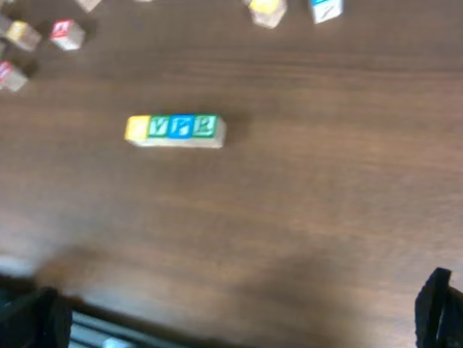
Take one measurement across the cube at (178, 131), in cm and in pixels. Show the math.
Physical span ≈ 12.7 cm
Edge pixels: (126, 131), (224, 131)
Span in the image = 224 - 126 = 98 px
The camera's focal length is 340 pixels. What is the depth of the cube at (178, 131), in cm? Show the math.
Depth = focal length * physical span / span in the image = 340 * 12.7 / 98 = 44.1 cm
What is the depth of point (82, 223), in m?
0.453
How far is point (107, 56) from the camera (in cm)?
50.8
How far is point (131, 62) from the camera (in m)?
0.490
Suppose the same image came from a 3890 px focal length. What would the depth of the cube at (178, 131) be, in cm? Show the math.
Depth = focal length * physical span / span in the image = 3890 * 12.7 / 98 = 504.1 cm
